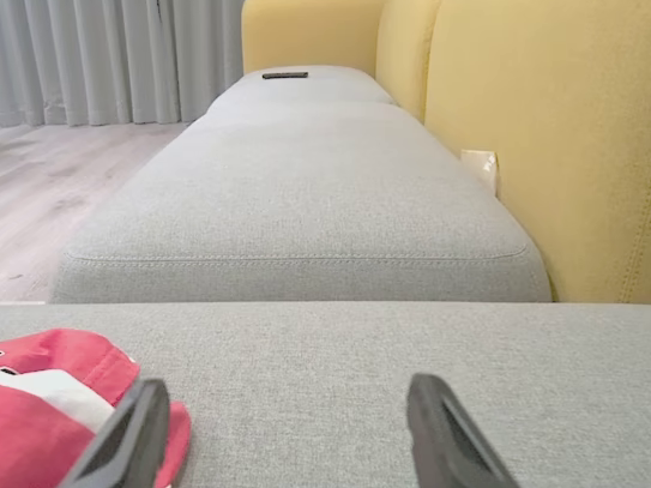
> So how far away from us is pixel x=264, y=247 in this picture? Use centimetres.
63.6
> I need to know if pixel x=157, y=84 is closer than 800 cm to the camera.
yep
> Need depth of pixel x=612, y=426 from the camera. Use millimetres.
279
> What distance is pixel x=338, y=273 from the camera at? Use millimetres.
623
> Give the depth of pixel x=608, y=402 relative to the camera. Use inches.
11.7
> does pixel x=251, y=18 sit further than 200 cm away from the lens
yep
